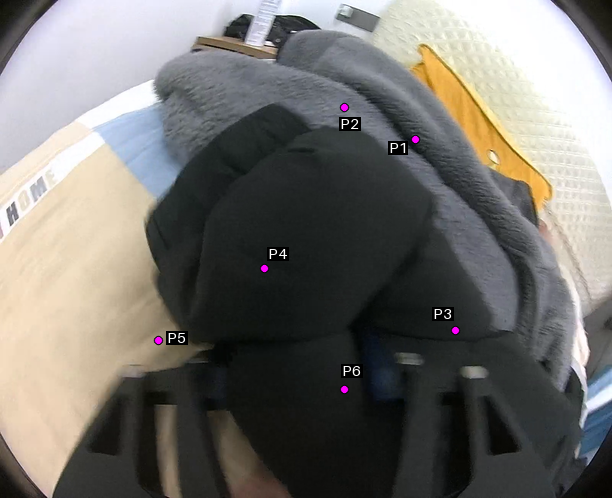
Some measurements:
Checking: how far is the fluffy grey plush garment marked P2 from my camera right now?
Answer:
Roughly 152mm from the viewpoint.
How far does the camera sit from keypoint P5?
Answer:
Roughly 86mm from the viewpoint.
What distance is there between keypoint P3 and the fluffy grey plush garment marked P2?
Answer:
The distance is about 163mm.
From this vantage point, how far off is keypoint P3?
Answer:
Its depth is about 75mm.
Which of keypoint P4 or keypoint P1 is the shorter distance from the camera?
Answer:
The closer one is keypoint P4.
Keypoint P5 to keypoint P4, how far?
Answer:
66mm or so.
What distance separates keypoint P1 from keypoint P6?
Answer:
Around 199mm, point to point.
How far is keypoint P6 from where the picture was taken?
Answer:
Its depth is about 61mm.
